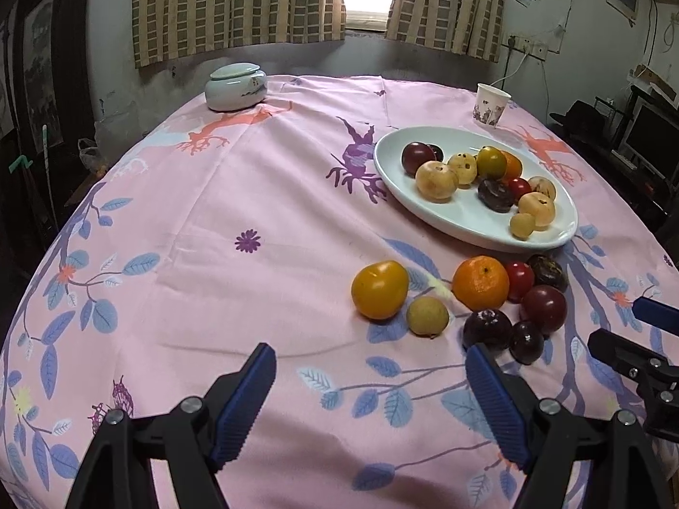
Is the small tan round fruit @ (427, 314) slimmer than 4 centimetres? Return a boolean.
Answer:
True
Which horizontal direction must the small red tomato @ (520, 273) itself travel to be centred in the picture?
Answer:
left
